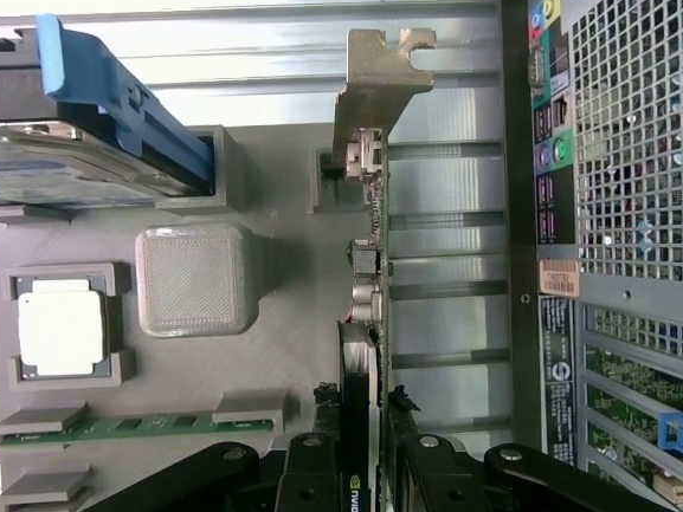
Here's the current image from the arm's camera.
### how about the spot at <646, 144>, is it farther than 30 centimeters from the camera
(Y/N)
N

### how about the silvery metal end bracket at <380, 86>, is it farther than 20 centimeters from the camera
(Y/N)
N

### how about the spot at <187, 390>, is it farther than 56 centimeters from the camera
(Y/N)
N

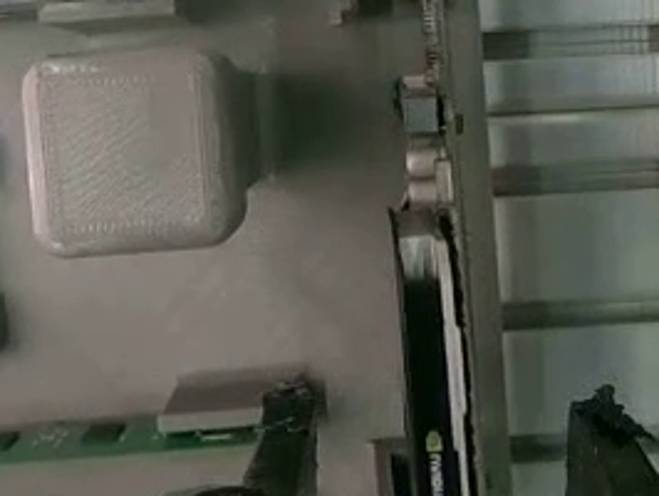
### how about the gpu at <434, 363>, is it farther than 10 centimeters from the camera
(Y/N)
Y

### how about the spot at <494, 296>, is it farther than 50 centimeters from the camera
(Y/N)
N

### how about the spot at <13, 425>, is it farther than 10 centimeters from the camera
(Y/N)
Y

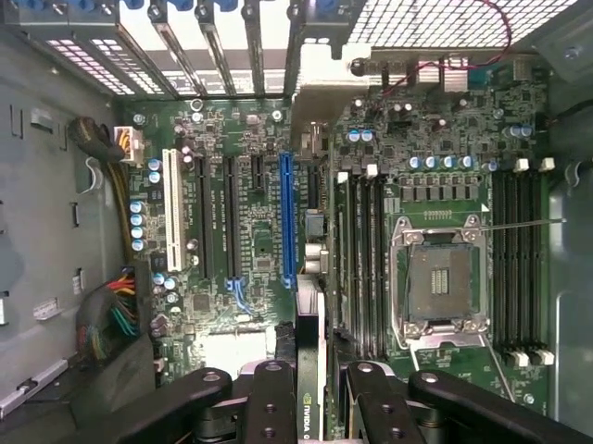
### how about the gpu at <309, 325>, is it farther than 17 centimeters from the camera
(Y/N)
N

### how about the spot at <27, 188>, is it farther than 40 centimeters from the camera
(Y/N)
N

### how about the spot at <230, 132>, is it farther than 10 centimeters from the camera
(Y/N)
Y

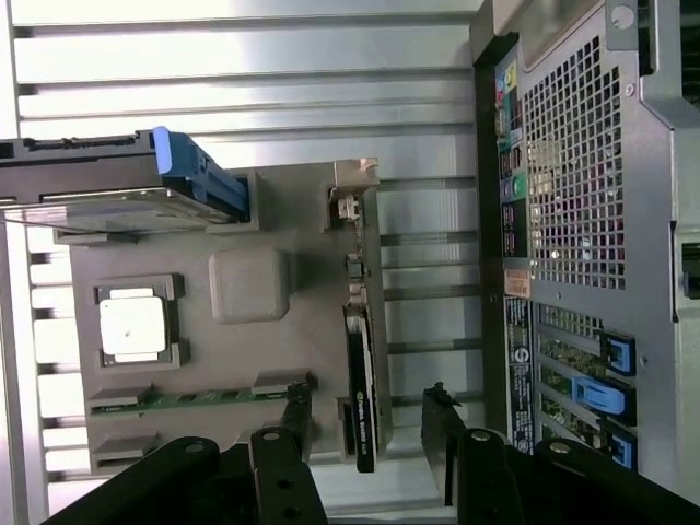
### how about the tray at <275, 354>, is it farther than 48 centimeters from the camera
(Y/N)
N

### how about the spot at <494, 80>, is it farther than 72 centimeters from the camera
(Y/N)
N

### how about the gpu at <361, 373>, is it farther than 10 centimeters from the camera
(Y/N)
Y

